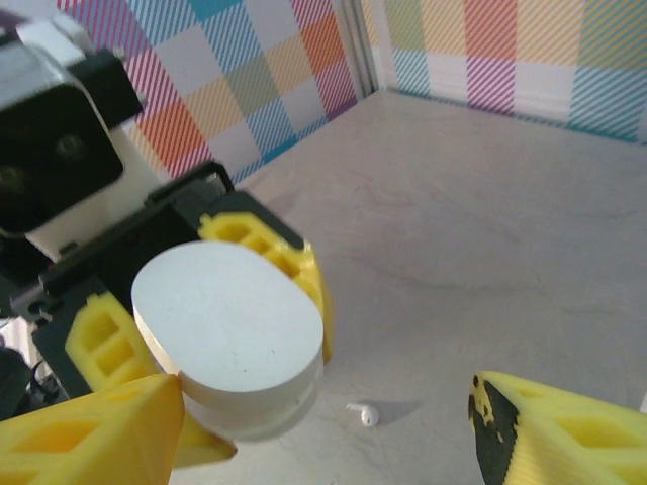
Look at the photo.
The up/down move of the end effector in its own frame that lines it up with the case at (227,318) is 0.4 inches up.
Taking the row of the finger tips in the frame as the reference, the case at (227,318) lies above it.
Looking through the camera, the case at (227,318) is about 4.0 inches away.
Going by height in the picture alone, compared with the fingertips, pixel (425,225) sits higher.
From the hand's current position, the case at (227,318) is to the left.
